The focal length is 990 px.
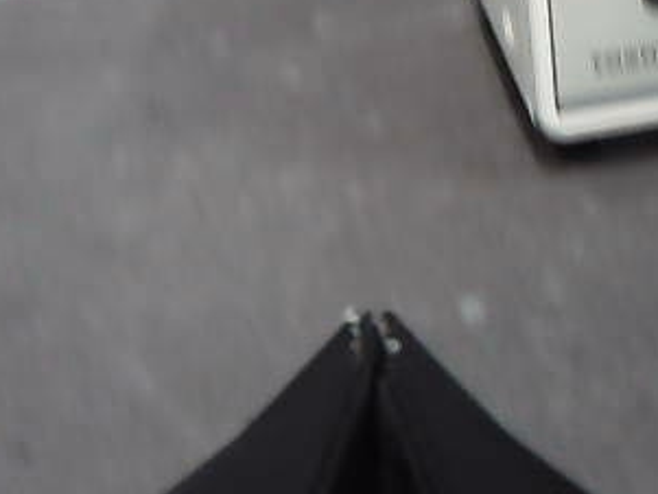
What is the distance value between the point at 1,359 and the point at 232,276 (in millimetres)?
88

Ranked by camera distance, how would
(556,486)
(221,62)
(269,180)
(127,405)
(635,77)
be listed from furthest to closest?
(221,62), (269,180), (635,77), (127,405), (556,486)

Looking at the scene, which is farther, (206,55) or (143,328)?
(206,55)

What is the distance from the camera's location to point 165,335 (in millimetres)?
366

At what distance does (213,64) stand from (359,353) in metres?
0.46

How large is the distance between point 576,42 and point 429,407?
0.943ft

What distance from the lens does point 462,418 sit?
100mm

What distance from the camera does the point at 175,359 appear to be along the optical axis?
0.35 m

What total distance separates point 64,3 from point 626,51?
46.4 cm

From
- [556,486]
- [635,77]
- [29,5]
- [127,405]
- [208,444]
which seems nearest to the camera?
[556,486]

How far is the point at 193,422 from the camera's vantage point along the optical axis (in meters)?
0.33

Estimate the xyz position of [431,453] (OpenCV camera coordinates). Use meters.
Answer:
(0.010, 0.019, 0.094)

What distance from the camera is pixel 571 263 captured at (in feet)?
1.17

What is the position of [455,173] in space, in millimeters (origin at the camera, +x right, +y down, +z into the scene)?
(54, -31, 418)

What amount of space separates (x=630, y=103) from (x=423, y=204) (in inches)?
3.59

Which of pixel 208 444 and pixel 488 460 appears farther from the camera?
pixel 208 444

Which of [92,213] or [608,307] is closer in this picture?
[608,307]

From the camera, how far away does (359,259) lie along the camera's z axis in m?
0.38

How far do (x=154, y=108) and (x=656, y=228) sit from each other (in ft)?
0.91

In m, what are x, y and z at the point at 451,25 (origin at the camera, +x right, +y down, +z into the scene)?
(0.069, -0.125, 0.548)

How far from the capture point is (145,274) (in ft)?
1.31

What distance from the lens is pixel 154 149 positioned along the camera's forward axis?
486 millimetres

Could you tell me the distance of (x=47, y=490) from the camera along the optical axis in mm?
314
